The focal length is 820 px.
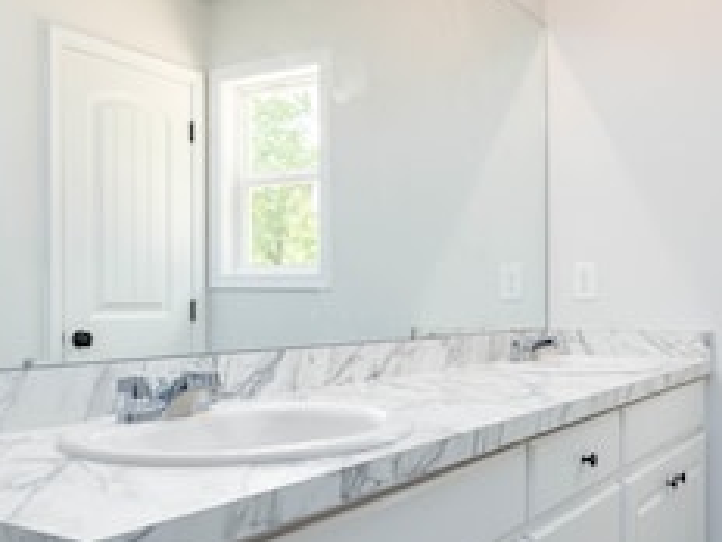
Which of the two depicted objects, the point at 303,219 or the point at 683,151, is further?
the point at 683,151

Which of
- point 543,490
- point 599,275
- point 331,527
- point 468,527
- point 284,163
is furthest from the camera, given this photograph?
point 599,275

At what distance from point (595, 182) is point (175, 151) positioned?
1.45m

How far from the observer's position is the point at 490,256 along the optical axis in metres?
2.43

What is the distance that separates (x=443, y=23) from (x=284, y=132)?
75 cm

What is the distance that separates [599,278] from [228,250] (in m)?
1.32

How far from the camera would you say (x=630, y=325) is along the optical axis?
7.91 ft

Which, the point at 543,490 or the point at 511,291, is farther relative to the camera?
the point at 511,291

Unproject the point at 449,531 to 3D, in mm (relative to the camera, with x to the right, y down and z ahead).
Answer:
(130, 362, 1114)

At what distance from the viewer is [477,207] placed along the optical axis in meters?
2.39

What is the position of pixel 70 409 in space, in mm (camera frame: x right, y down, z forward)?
(-429, 214, 1303)

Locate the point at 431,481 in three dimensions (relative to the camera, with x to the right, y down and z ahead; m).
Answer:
(0.10, 0.28, 1.08)

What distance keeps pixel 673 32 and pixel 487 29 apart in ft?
1.84

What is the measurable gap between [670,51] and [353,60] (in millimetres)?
1053

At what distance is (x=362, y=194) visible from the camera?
198 cm

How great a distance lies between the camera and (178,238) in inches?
60.0

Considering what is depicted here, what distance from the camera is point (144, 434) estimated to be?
123cm

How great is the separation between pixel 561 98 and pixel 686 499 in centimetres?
130

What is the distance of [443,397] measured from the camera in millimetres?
1572

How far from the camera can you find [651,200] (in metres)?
2.39

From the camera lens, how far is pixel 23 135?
129 cm

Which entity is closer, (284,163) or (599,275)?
(284,163)

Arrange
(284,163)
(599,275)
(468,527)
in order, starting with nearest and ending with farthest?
(468,527) → (284,163) → (599,275)
